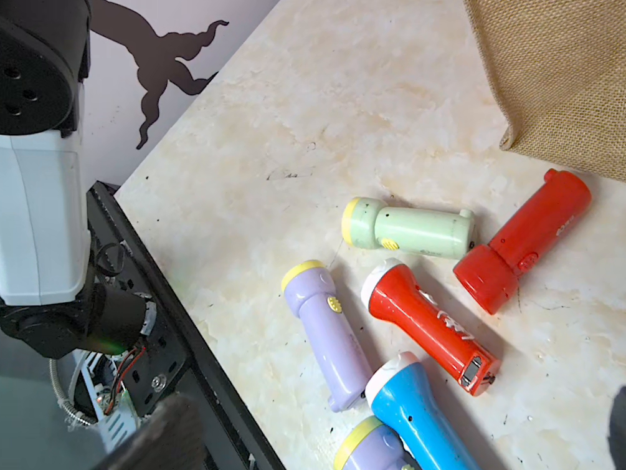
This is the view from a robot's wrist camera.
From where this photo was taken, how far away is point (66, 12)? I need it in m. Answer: 0.284 metres
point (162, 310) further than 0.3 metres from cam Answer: Yes
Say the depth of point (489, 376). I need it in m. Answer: 0.299 metres
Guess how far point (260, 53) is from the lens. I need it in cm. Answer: 67.5 centimetres
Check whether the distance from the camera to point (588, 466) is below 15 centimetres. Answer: No
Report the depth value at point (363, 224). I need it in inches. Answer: 15.0 inches
